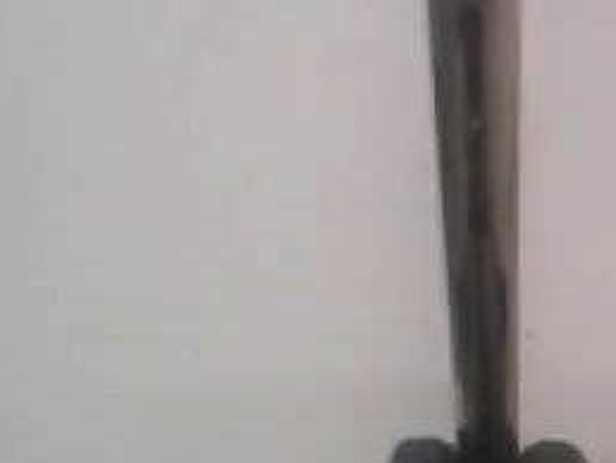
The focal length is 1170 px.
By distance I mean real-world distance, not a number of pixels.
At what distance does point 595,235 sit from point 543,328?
1.5 cm

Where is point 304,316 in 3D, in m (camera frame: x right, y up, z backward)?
(0.000, -0.012, -0.166)

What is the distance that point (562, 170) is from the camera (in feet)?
0.508

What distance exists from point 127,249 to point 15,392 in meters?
0.028

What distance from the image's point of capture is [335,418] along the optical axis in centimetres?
16.9

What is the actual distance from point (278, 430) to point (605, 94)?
67mm

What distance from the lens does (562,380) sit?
0.531 ft

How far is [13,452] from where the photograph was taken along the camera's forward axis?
17.8 cm

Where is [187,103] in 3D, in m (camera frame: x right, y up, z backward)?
(-0.016, 0.017, -0.161)

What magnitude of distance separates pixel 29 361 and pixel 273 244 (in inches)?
1.55

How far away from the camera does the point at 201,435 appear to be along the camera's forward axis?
173 millimetres

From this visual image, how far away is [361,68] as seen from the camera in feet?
0.512

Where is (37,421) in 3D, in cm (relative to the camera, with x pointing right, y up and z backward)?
(-3.9, -2.8, -17.6)

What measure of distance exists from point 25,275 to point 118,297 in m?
0.013

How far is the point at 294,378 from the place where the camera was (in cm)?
16.9

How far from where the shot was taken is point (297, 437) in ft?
0.561

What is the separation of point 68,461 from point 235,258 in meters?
0.041

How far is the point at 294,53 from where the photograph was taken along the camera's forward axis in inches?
6.19
